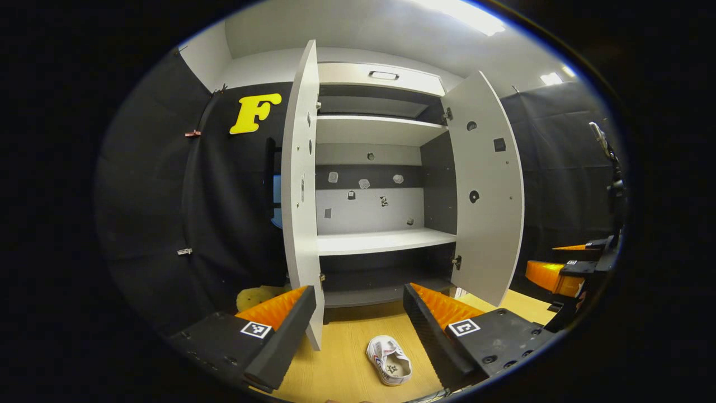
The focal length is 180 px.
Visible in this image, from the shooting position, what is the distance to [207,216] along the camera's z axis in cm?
70.8

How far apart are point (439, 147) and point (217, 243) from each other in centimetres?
119.4

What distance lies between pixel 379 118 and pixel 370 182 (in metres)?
0.32

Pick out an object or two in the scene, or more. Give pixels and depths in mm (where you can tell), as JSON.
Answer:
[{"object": "shoe cabinet", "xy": [380, 240], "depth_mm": 576}, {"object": "white shoe", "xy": [390, 361]}]

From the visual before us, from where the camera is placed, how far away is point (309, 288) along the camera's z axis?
0.480 ft

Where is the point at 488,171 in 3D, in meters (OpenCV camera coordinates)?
(0.362, -0.098, 0.389)

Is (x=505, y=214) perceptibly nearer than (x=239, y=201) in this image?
Yes

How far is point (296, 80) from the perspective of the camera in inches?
8.49

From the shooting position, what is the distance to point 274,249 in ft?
2.58

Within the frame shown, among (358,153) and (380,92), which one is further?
(358,153)

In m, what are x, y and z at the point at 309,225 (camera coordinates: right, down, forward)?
(-0.098, 0.052, 0.357)

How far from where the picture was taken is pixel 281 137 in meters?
0.82

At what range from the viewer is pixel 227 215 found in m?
0.74

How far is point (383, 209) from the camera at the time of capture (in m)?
0.78

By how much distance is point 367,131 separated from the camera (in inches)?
25.23

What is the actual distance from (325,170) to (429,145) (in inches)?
18.80

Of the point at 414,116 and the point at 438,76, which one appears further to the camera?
the point at 414,116

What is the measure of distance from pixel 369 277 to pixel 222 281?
0.84 meters
